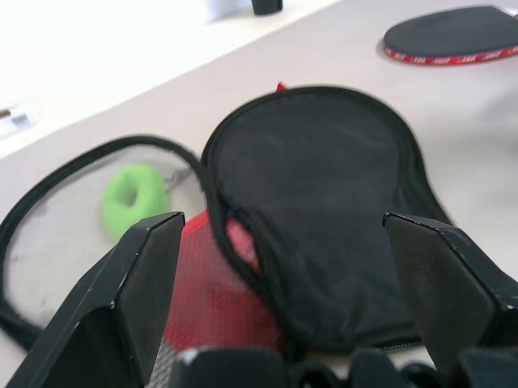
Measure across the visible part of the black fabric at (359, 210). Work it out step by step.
True size ~ 12.5 cm
Endpoints: (257, 251), (427, 183)
Apparent size = sqrt((427 - 257)**2 + (251 - 183)**2) = 183 px
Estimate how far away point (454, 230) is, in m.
0.076
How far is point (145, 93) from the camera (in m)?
0.458
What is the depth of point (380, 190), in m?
0.222
